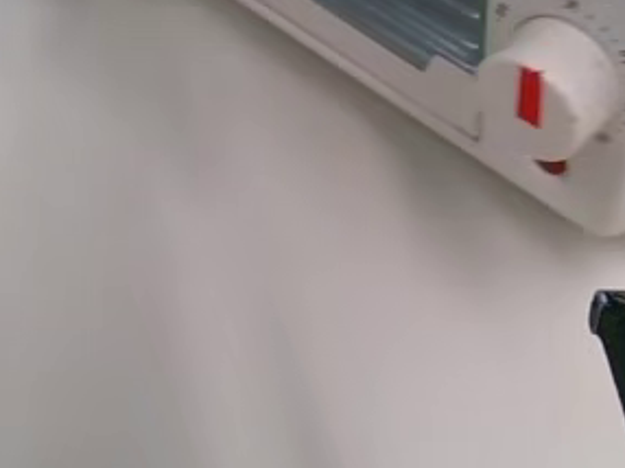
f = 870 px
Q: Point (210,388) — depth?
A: Approx. 29.0 cm.
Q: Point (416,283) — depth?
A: Approx. 29.9 cm.
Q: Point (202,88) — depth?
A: Approx. 36.9 cm.
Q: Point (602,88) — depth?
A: Approx. 22.4 cm.
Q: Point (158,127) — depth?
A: Approx. 36.2 cm.
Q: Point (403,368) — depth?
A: Approx. 28.3 cm.
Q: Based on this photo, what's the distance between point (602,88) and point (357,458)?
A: Approx. 13.0 cm.
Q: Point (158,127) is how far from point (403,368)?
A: Approx. 15.2 cm.
